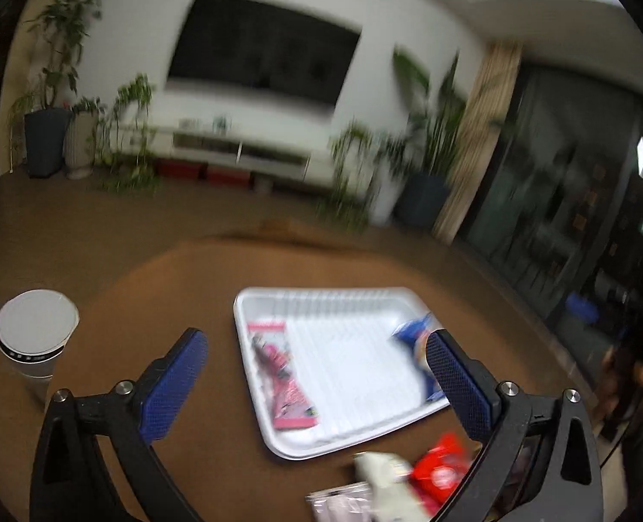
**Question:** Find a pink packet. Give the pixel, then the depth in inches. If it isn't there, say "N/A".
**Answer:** (x=282, y=380), 10.0 inches

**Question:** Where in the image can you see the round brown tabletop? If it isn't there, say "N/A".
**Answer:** (x=162, y=290)

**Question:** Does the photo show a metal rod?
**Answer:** No

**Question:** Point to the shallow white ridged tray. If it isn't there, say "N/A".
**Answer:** (x=346, y=296)

